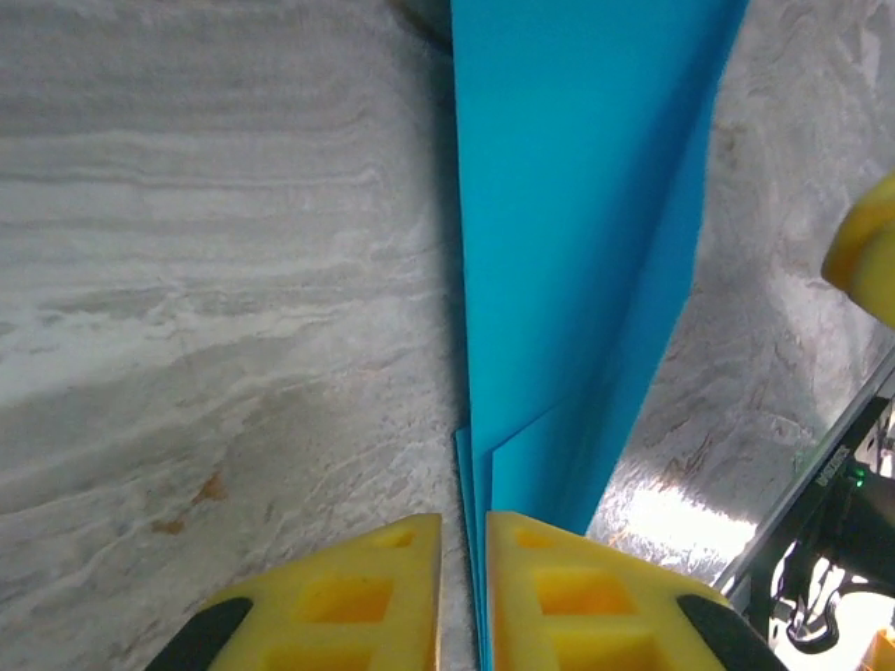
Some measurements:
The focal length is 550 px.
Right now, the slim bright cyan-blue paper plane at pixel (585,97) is 98mm from the gripper tips.
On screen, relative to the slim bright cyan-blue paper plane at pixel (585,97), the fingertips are lower.
